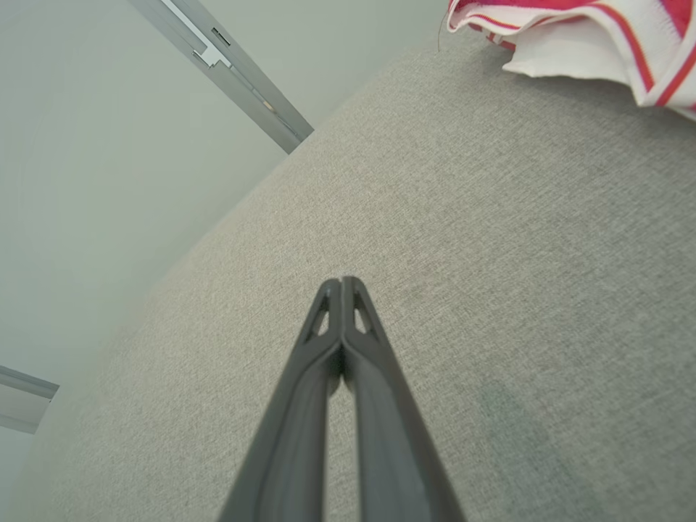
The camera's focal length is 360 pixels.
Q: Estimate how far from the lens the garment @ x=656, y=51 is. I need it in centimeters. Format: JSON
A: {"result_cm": 14.6}
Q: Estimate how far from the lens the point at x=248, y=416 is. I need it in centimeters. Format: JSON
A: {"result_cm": 21.8}
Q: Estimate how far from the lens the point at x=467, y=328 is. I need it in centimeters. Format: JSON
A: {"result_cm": 16.5}
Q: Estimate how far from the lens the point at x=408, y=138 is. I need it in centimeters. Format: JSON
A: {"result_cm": 26.6}
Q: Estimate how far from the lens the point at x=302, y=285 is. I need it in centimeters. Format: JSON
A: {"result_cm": 25.1}
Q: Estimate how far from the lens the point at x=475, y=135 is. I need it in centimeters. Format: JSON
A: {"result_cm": 22.5}
